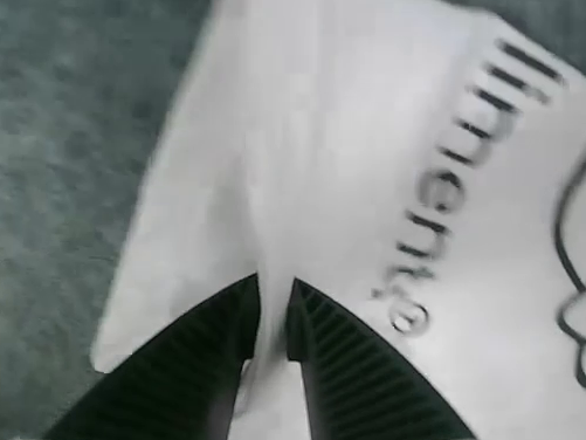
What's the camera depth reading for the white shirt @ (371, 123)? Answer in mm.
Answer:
140
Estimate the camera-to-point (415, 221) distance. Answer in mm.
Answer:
152
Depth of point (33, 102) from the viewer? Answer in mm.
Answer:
148
